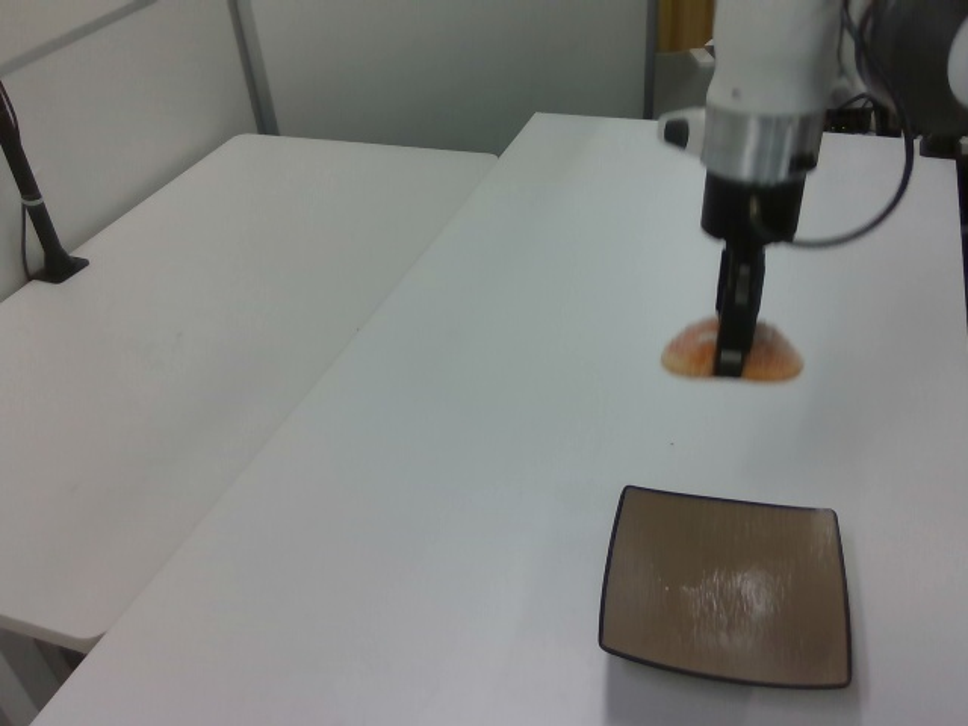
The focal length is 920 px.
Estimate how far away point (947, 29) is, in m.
0.56
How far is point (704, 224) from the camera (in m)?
0.74
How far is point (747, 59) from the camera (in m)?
0.64
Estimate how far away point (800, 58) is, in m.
0.64
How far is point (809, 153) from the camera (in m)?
0.68
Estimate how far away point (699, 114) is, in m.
0.71
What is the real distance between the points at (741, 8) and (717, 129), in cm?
8.7
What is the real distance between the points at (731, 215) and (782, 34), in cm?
13.8
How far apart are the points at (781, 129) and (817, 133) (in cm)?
3.6
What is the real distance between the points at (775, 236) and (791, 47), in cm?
14.4
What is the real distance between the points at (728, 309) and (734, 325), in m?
0.02
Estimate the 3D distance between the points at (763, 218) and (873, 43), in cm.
14.3
